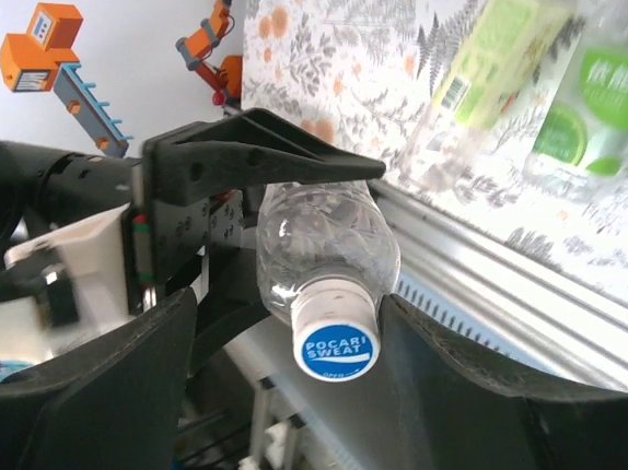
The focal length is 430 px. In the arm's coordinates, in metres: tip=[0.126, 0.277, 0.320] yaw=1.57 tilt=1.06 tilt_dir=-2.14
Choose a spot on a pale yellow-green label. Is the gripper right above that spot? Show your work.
Pale yellow-green label: pixel (516, 27)
Where the gripper would land: (329, 285)
Error right in the image ≈ -0.083 m (as if seen from straight overhead; perspective puts the point's pixel right of the landing spot)
Error up in the image ≈ 0.105 m
Image right, in the arm's axes = (cos(yaw), sin(yaw)) = (cos(1.57), sin(1.57)) = (0.001, 1.000)
Image up, in the arm's axes = (-sin(yaw), cos(yaw)) = (-1.000, 0.001)
Move = error right * image right + error up * image up = -0.083 * (0.001, 1.000) + 0.105 * (-1.000, 0.001) = (-0.105, -0.083) m
Target = tip + move = (0.126, 0.277) + (-0.105, -0.083) = (0.021, 0.194) m
Length of the move = sqrt((-0.105)^2 + (-0.083)^2) = 0.134 m
Lined up (within 0.02 m)? 0.134 >= 0.02, so no
